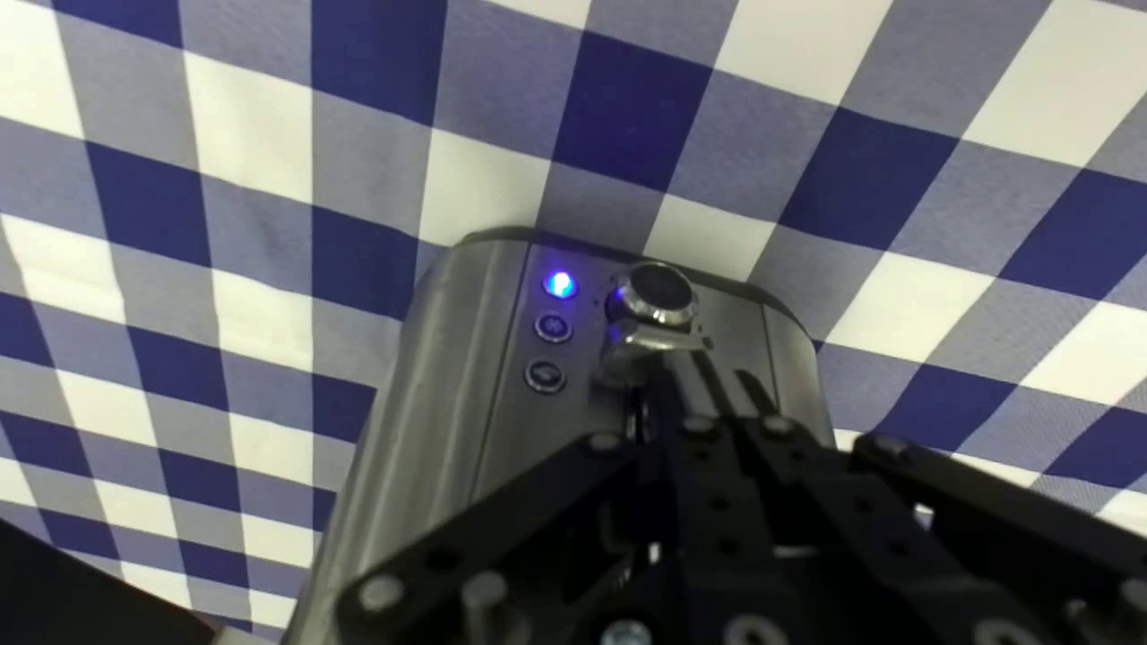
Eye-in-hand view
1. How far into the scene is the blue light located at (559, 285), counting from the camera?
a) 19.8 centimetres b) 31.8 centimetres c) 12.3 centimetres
a)
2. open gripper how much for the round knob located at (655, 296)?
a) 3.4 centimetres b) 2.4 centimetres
b)
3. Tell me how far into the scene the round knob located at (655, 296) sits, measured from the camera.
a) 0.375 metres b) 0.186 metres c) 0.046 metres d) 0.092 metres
b)
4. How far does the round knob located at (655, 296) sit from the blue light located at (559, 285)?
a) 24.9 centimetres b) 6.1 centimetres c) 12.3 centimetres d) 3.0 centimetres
d)
